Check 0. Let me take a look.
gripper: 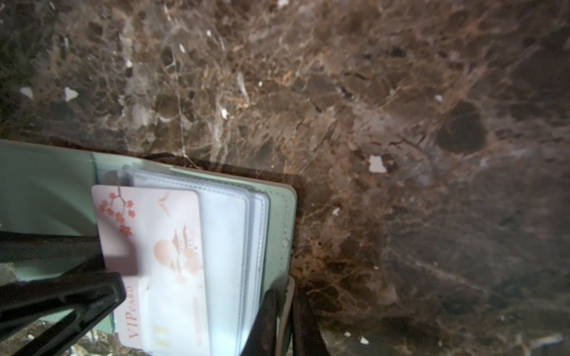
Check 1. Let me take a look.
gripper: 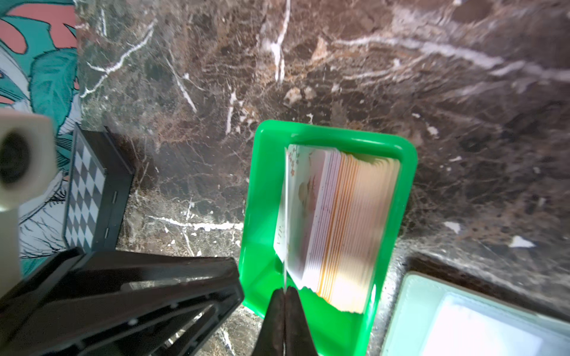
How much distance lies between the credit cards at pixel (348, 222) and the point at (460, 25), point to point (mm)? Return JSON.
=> {"result_mm": 120}
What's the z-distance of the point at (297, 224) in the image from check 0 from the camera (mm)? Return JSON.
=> {"result_mm": 91}
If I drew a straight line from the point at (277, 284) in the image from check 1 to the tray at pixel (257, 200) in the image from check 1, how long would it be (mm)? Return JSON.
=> {"result_mm": 73}
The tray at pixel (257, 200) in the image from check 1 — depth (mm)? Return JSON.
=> {"result_mm": 150}
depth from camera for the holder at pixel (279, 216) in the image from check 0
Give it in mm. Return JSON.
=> {"result_mm": 87}
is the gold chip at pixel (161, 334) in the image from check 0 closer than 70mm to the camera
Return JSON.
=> {"result": false}
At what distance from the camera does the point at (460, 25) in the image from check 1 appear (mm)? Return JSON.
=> {"result_mm": 111}
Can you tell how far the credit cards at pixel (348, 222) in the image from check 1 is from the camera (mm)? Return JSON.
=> {"result_mm": 117}
